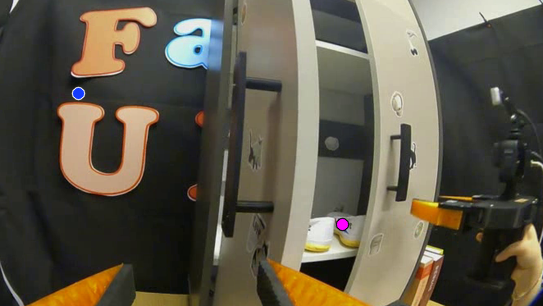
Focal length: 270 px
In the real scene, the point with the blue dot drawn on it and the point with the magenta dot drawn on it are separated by 75.0 cm, point to point.
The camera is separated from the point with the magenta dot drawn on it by 53.5 cm.
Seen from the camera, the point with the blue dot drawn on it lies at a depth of 53.9 cm.
